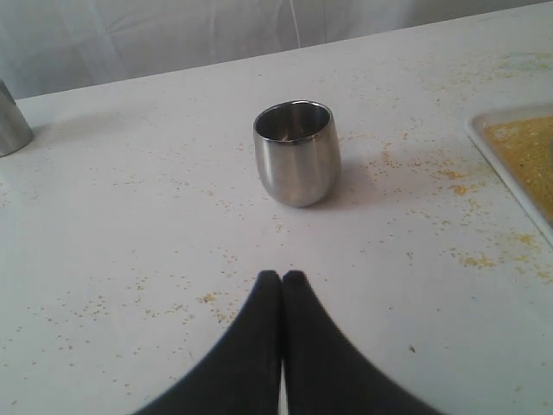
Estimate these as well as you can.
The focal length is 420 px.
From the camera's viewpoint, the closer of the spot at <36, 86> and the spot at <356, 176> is the spot at <356, 176>.
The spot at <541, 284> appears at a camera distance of 27.8 cm.
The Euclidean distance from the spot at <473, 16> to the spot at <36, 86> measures 76.3 cm.
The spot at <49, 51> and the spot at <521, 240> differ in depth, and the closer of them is the spot at <521, 240>.
